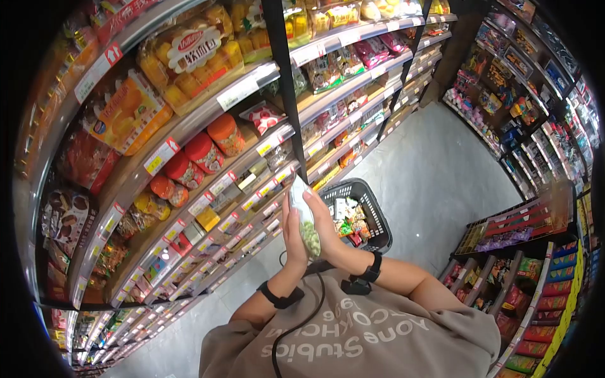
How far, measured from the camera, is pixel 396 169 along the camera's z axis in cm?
174.1

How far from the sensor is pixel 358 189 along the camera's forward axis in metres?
1.324

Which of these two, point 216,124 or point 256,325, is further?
point 216,124

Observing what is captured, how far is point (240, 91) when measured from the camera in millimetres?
384

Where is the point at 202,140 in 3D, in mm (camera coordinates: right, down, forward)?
(-282, -135, 484)

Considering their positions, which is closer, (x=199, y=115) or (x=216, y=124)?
(x=199, y=115)

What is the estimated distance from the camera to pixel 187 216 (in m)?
0.732

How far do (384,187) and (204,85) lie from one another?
1.666m

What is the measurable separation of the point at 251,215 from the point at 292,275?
2.133ft

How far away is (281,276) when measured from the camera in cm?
39.0

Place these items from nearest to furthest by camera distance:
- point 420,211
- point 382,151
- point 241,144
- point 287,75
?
point 287,75
point 241,144
point 420,211
point 382,151

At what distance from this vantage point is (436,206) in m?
1.574

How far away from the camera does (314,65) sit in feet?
1.887

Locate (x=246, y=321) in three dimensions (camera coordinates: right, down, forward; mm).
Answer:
(-128, 292, 346)

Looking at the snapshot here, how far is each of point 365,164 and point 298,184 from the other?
1481 millimetres

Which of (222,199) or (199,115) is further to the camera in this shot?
(222,199)

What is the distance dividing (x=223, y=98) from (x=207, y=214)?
531mm

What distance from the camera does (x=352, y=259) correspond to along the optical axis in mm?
361

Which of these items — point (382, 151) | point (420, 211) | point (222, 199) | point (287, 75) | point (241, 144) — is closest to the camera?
point (287, 75)

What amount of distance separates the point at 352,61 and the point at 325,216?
651 millimetres

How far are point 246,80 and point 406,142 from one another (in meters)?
1.921

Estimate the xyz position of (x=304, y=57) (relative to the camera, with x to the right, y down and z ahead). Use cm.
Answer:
(0.1, -33.8, 41.7)

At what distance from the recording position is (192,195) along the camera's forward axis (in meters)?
0.566
